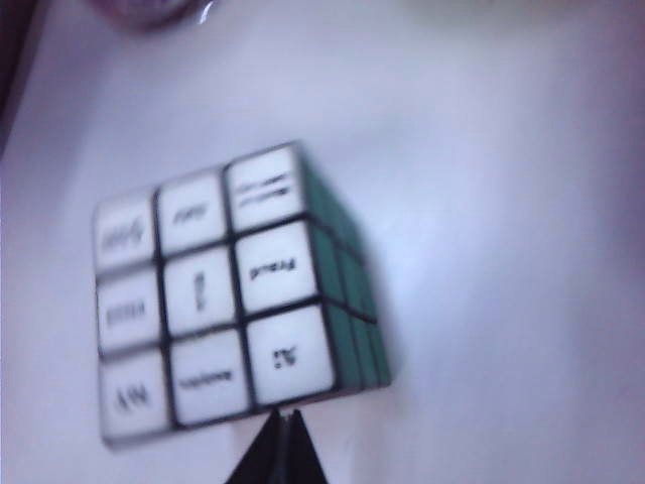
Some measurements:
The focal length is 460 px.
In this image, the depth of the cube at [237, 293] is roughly 10.4 cm.
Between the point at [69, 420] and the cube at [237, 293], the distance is 11.9 cm.
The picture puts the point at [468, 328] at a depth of 14.1 cm.
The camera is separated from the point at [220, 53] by 19.7 cm.
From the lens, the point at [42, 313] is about 19.1 cm away.
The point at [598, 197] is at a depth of 13.9 cm.
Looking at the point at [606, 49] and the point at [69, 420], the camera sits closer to the point at [606, 49].
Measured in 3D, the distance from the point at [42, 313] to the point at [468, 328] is 16.9 cm.
